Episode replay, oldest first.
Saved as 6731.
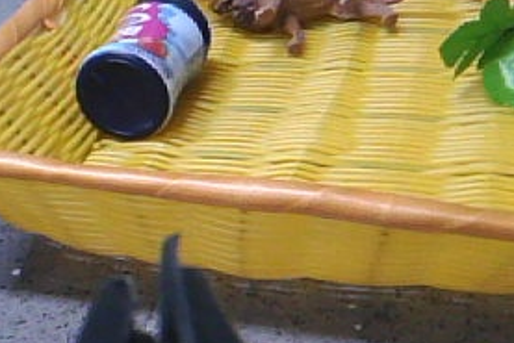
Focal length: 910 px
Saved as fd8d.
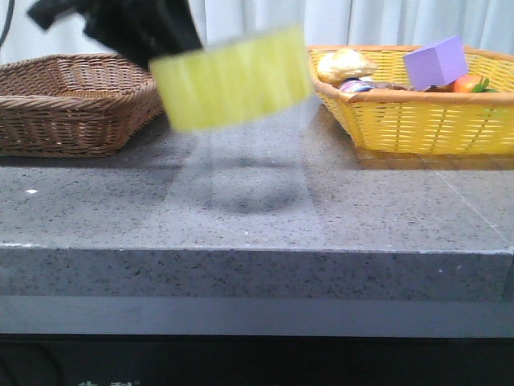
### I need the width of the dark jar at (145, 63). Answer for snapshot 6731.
approximately 42 mm

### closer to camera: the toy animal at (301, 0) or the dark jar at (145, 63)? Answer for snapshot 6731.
the dark jar

